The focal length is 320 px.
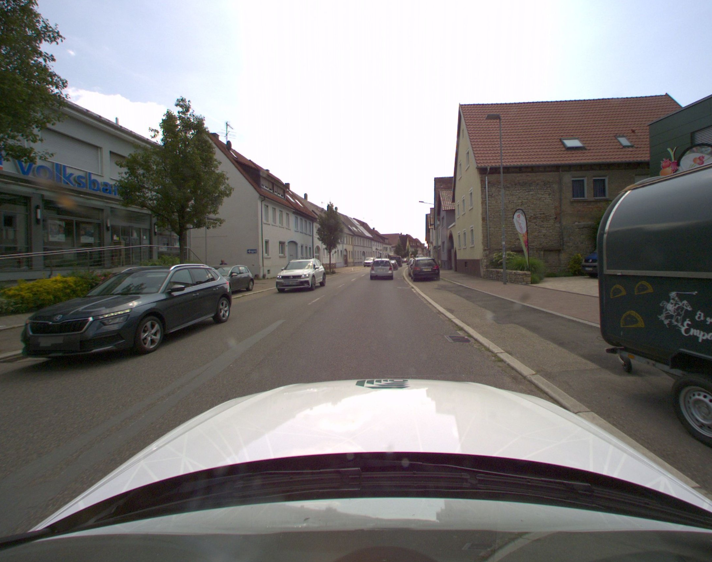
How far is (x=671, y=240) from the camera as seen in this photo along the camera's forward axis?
8.33ft

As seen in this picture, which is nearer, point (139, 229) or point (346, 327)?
point (346, 327)

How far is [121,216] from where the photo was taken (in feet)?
63.5

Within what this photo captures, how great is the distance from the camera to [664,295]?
2675 millimetres

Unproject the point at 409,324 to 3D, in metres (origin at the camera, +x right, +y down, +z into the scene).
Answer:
(1.28, 1.00, 7.55)

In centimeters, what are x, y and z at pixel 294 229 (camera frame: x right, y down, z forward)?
(-646, -548, 3431)

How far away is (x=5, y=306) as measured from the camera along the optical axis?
10.0m

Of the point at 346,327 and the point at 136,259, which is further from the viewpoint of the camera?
the point at 136,259

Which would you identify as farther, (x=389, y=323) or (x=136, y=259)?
(x=136, y=259)

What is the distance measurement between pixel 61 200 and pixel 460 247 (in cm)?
2416

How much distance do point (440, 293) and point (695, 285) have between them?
11.1 m

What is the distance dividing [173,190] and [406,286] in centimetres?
1149

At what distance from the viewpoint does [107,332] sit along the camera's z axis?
18.4 feet

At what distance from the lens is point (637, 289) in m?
3.02

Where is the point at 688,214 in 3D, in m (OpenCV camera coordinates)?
(2.71, -0.53, 2.39)

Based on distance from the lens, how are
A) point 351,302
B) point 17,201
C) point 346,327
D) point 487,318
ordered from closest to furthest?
point 346,327
point 487,318
point 351,302
point 17,201

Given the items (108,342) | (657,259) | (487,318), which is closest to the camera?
(657,259)

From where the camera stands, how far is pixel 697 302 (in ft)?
7.83

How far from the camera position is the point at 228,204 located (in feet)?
83.6

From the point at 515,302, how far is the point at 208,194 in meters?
11.5

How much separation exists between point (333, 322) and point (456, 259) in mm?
23932

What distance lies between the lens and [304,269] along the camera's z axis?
668 inches

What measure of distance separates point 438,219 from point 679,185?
127 feet
